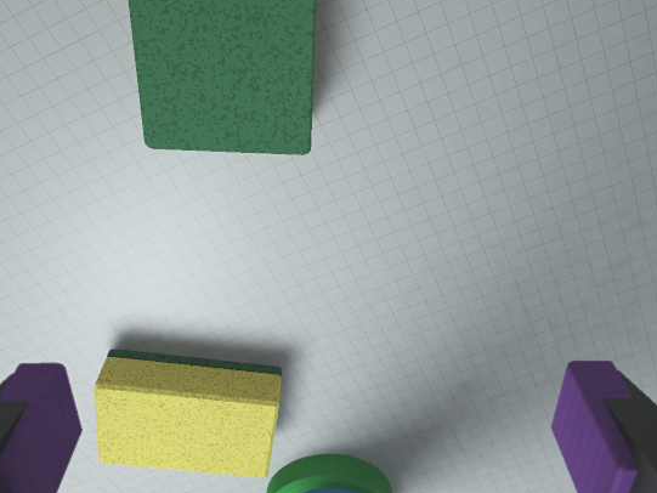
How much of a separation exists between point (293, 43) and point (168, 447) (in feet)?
0.831

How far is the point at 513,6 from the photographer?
281 mm

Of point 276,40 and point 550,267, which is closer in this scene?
point 276,40

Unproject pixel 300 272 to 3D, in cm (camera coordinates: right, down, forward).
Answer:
(-1.5, 1.4, 35.7)

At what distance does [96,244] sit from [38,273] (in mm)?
40

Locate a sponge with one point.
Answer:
(225, 49)

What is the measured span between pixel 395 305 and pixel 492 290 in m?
0.055

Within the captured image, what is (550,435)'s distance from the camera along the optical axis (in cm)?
43.0

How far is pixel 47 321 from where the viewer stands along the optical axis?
374mm

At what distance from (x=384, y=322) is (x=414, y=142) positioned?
4.47 inches

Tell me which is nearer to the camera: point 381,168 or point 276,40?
point 276,40

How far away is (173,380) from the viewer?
37.0cm

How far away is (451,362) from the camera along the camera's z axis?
1.293ft

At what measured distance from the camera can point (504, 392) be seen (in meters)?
0.408

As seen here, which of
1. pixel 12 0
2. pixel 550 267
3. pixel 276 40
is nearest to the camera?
pixel 276 40

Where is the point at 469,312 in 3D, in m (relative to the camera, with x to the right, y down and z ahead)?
(0.082, 0.038, 0.373)

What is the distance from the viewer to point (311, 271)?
1.170ft

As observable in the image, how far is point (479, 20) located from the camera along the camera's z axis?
284 millimetres
